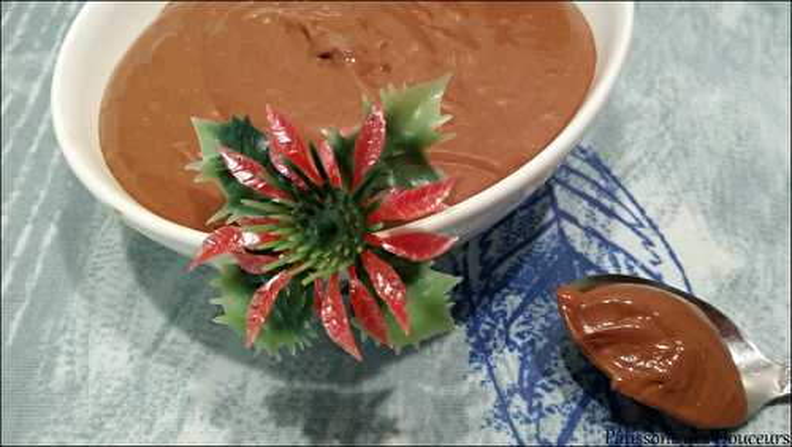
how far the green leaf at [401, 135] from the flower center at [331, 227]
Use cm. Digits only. 2.5
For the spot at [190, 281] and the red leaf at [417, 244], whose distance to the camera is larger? spot at [190, 281]
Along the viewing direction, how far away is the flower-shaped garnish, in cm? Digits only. 27.1
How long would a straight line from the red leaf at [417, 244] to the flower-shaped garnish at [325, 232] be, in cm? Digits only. 2.0
